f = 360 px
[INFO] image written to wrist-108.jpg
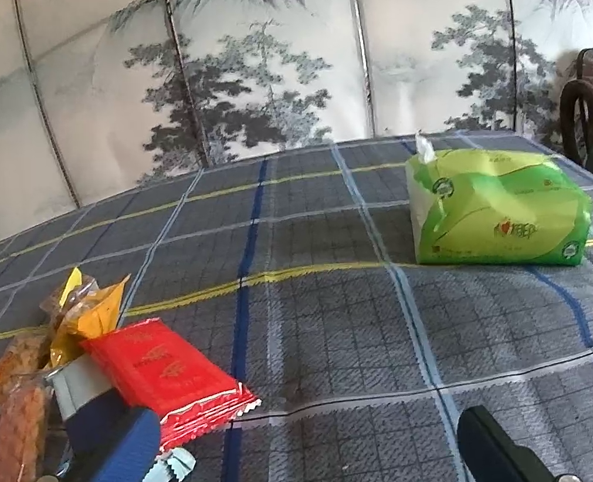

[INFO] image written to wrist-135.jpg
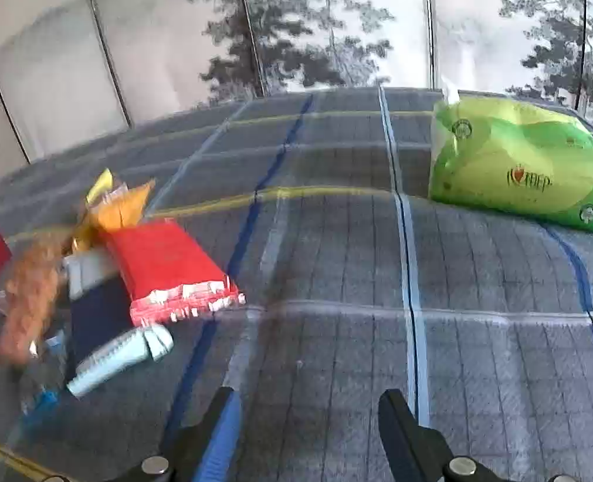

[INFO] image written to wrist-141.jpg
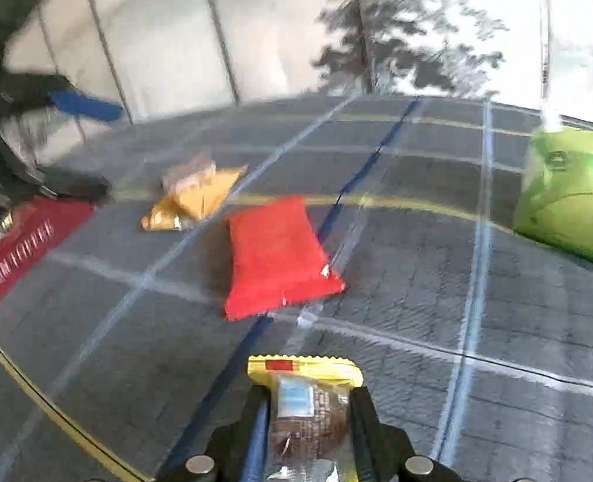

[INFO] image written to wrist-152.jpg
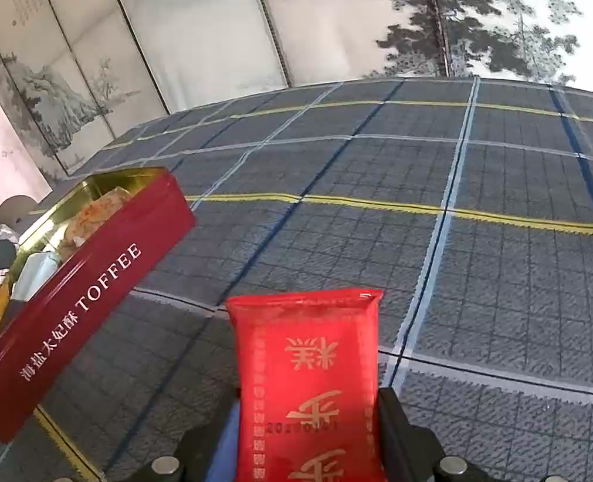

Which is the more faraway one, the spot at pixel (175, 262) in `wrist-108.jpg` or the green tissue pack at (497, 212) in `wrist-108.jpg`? The spot at pixel (175, 262) in `wrist-108.jpg`
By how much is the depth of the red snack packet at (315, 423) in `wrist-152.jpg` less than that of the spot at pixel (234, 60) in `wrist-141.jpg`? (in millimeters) 1008 mm
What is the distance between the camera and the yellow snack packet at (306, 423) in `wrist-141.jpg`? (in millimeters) About 98 mm
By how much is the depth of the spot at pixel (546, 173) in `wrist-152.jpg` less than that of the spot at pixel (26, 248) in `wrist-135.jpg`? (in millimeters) 111 mm
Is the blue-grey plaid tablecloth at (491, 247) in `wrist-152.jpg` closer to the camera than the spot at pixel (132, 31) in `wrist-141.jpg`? Yes
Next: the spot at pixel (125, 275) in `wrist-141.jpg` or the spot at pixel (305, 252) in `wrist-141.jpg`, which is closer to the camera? The spot at pixel (305, 252) in `wrist-141.jpg`
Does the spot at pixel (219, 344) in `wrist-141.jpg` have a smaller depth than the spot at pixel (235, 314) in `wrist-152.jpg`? No
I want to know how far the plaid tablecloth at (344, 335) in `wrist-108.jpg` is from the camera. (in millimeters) About 197 mm
